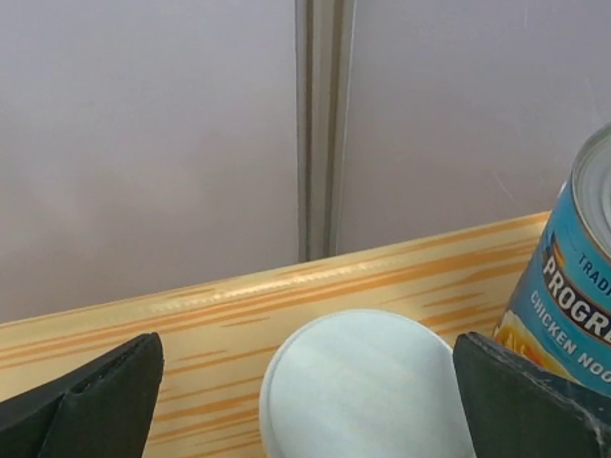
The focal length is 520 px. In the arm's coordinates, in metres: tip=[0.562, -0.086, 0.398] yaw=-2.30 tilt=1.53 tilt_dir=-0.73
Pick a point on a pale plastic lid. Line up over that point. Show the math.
Pale plastic lid: pixel (364, 428)
Spot straight below the gripper: (309, 366)
Gap right in the picture ≈ 0.015 m
Gap up in the picture ≈ -0.019 m
Picture right, in the arm's axes = (cos(yaw), sin(yaw)) = (cos(-2.30), sin(-2.30)) = (-0.666, -0.746)
Picture up, in the arm's axes = (-sin(yaw), cos(yaw)) = (0.746, -0.666)
Move = gap right × picture right + gap up × picture up = 0.015 × (-0.666, -0.746) + (-0.019) × (0.746, -0.666) = (-0.024, 0.001) m
Goal = tip + move = (0.562, -0.086) + (-0.024, 0.001) = (0.538, -0.085) m
Distance to move = √((-0.024)² + 0.001²) = 0.024 m
Lined up before the move (within 0.02 m)? 0.024 ≥ 0.02, so no
